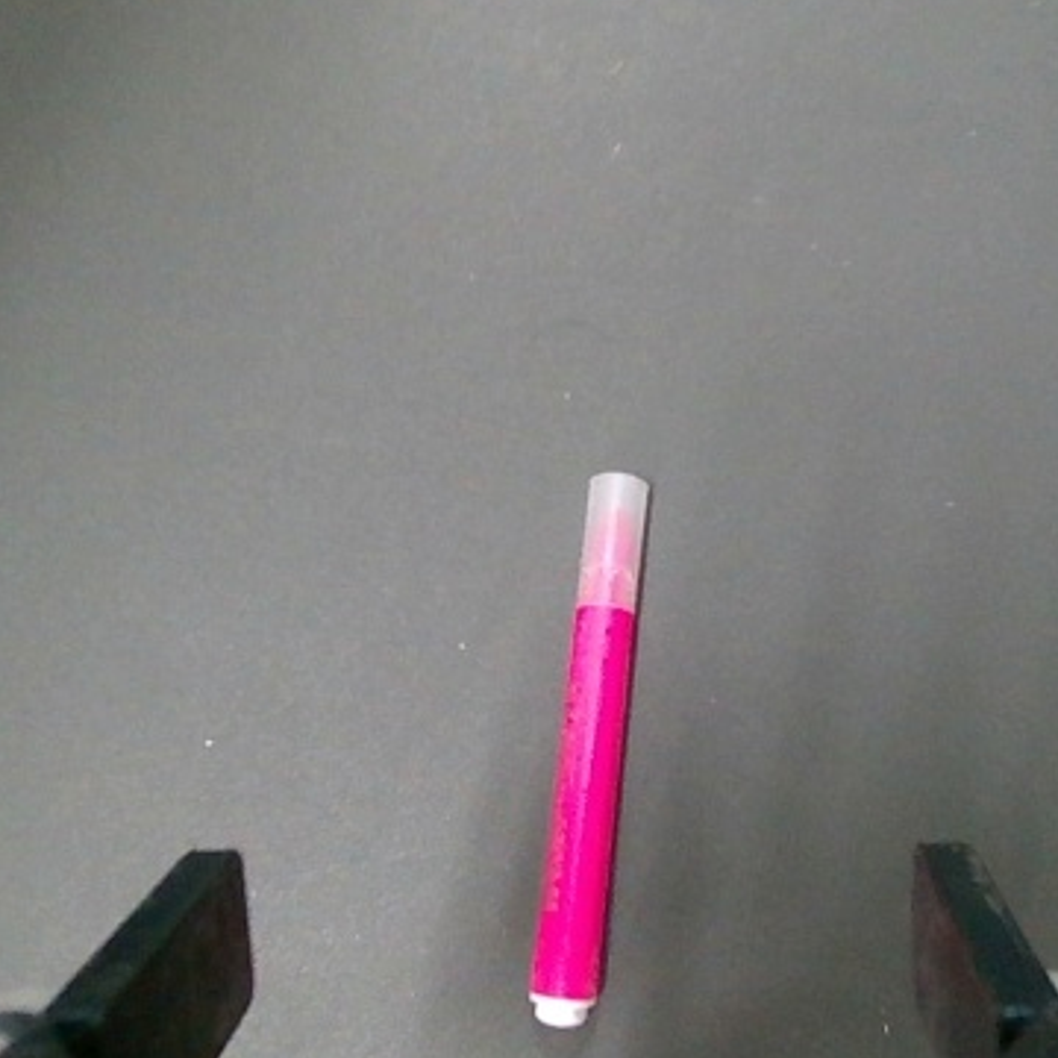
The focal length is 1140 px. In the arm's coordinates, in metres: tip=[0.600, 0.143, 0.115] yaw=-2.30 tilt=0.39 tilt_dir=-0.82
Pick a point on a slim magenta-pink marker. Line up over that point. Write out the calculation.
Slim magenta-pink marker: pixel (577, 880)
Where the gripper would land: (599, 889)
Gap right in the picture ≈ -0.005 m
Gap up in the picture ≈ 0.002 m
Picture right, in the arm's axes = (cos(yaw), sin(yaw)) = (cos(-2.30), sin(-2.30)) = (-0.666, -0.746)
Picture up, in the arm's axes = (-sin(yaw), cos(yaw)) = (0.746, -0.666)
Move = gap right * picture right + gap up * picture up = -0.005 * (-0.666, -0.746) + 0.002 * (0.746, -0.666) = (0.005, 0.002) m
Target = tip + move = (0.600, 0.143) + (0.005, 0.002) = (0.605, 0.145) m
Length of the move = sqrt(0.005^2 + 0.002^2) = 0.005 m
Already lined up (within 0.02 m)? 0.005 < 0.02, so yes
